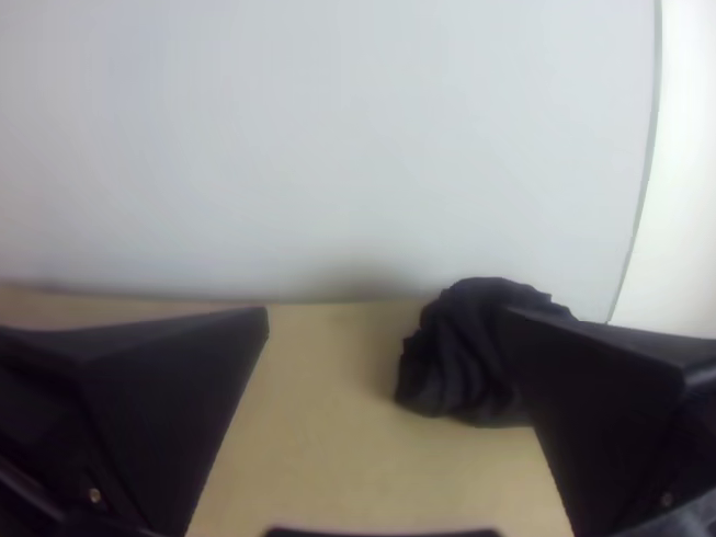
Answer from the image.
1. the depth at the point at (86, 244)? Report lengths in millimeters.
About 695 millimeters.
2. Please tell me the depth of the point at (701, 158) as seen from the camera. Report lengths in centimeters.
About 55.0 centimeters.
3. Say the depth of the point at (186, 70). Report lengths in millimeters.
About 520 millimeters.
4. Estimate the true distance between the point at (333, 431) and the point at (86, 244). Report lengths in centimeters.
About 70.3 centimeters.
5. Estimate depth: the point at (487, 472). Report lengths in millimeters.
About 315 millimeters.
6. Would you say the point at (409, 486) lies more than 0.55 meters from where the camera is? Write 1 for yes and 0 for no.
0
